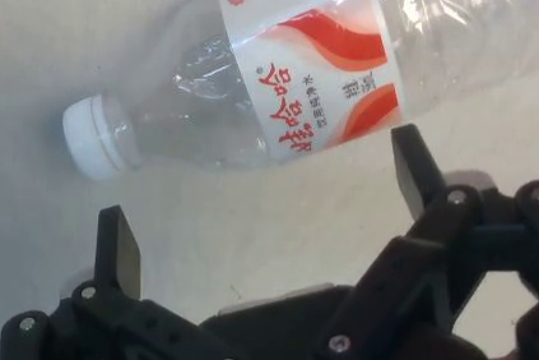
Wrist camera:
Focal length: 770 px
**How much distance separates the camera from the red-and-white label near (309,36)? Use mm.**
255 millimetres

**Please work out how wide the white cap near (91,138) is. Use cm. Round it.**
2 centimetres

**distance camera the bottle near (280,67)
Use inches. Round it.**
10 inches

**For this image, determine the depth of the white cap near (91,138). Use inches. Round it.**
12 inches

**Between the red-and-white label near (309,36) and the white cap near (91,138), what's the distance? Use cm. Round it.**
9 centimetres

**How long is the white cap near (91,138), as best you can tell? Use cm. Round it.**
3 centimetres

